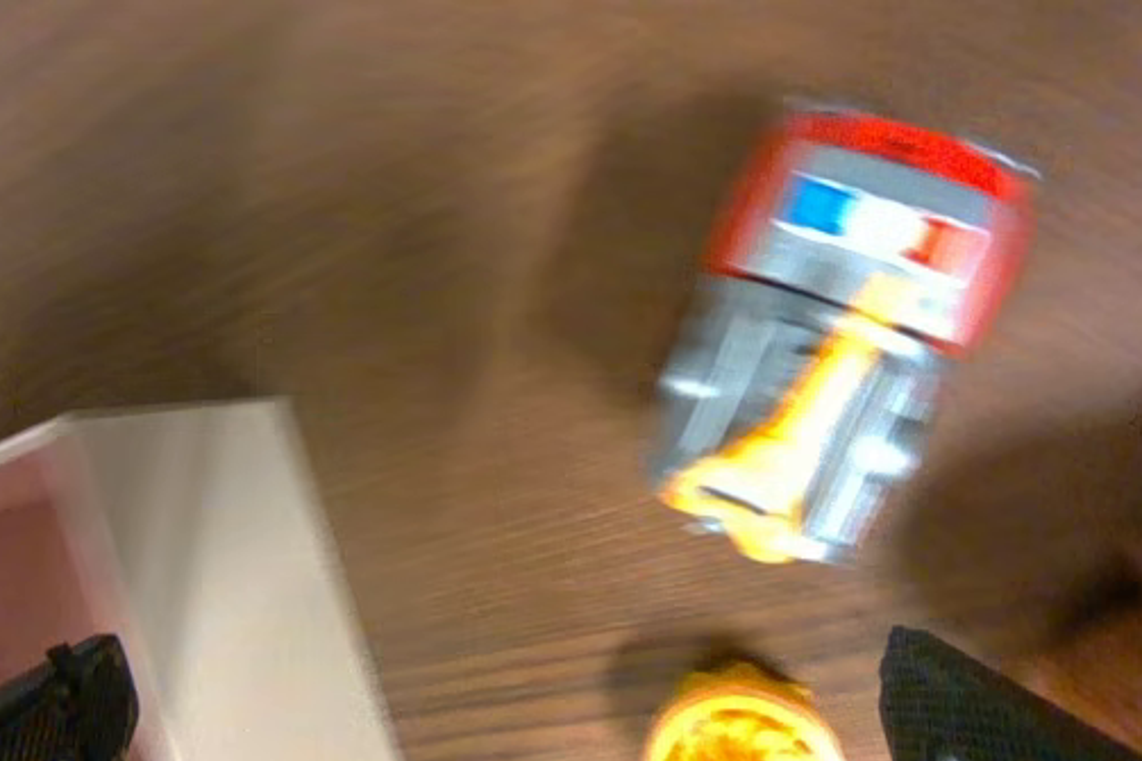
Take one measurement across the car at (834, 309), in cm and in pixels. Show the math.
Actual size ~ 9.0 cm
Opposite edges: (719, 529), (929, 129)
Size in pixels = sqrt((929 - 719)**2 + (529 - 129)**2) = 452 px
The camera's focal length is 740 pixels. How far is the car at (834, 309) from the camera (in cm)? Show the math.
Depth = focal length * actual size / size in pixels = 740 * 9.0 / 452 = 14.7 cm
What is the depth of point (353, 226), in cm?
26.2
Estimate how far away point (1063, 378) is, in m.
0.19
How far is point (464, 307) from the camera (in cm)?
24.8
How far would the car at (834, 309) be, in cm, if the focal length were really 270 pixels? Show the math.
Depth = focal length * actual size / size in pixels = 270 * 9.0 / 452 = 5.4 cm
